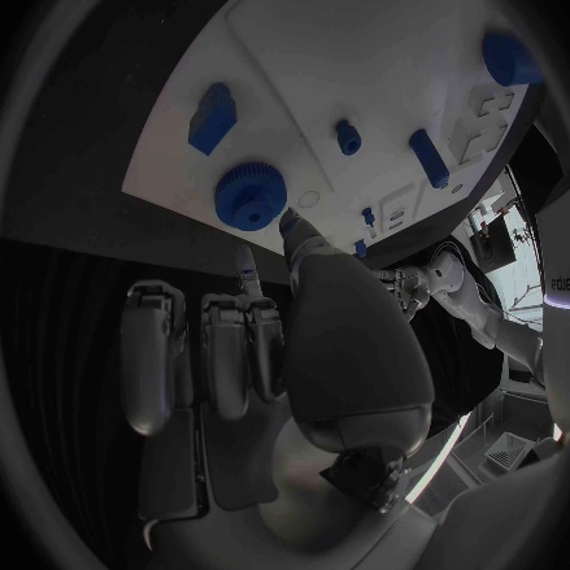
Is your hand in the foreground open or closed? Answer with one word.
Open
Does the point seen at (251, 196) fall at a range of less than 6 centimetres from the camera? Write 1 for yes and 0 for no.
0
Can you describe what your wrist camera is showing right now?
My robotic hand is in the foreground, reaching toward a pale surface that holds several blue parts, including a toothed gear, a block and some cylindrical pieces. Another robotic hand and arm are visible to the right. The surroundings are mostly dark, with a brighter area in the background at the right.
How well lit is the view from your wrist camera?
Dim, with dark edges
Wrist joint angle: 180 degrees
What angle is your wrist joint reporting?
180 degrees
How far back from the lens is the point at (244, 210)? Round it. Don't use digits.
Twelve centimetres
